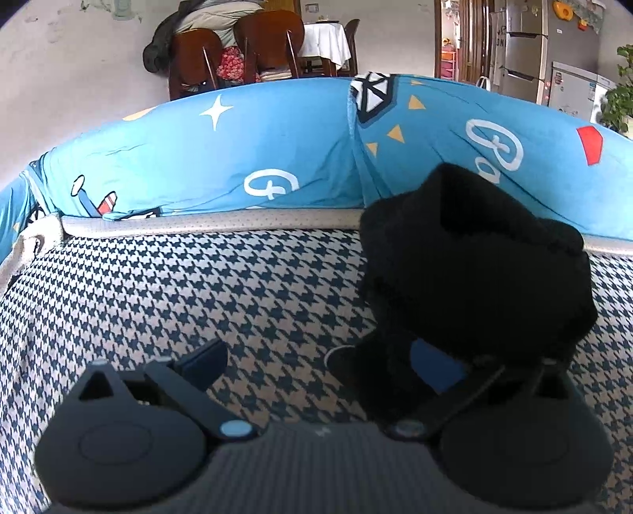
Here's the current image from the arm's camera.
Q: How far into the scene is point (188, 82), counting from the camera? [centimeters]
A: approximately 122.7 cm
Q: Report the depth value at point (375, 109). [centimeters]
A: approximately 30.3 cm
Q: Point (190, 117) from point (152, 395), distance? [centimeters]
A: approximately 38.9 cm
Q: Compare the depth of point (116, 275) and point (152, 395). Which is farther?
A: point (116, 275)
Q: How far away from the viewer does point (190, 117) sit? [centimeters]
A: approximately 34.0 cm
